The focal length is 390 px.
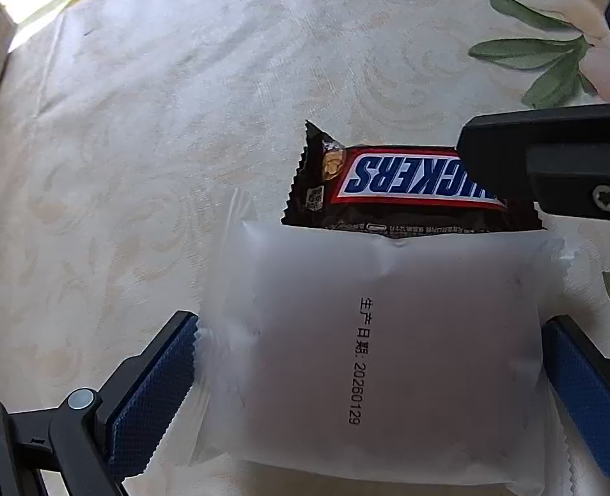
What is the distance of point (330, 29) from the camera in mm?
158

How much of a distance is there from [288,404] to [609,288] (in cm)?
10.0

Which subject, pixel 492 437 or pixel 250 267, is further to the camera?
pixel 250 267

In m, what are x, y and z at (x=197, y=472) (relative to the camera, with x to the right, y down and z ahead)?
(-0.036, 0.070, 0.105)

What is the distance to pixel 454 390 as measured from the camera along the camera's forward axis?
0.078 m

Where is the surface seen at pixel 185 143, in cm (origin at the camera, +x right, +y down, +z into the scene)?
(-4.9, -4.0, 15.0)

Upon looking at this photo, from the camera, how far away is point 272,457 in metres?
0.084

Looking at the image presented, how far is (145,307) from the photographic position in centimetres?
12.8

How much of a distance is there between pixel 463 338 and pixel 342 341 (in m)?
0.027

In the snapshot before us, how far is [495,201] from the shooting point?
99 mm

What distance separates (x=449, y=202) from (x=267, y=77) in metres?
0.096

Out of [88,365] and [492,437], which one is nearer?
[492,437]

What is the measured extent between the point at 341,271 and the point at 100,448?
6.7 centimetres

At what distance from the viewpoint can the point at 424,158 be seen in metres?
0.108

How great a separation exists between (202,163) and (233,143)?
1.4 centimetres

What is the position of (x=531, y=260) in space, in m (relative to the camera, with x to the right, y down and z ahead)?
(0.055, 0.004, 0.086)

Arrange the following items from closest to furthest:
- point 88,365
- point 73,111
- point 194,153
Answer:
1. point 88,365
2. point 194,153
3. point 73,111

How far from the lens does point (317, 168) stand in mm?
119

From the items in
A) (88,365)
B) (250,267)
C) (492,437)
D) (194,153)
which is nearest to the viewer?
(492,437)

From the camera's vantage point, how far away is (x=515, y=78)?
12.9 centimetres

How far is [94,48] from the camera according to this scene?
19.9 cm

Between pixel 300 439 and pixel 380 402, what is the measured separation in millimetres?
20

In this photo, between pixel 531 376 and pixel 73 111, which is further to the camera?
pixel 73 111
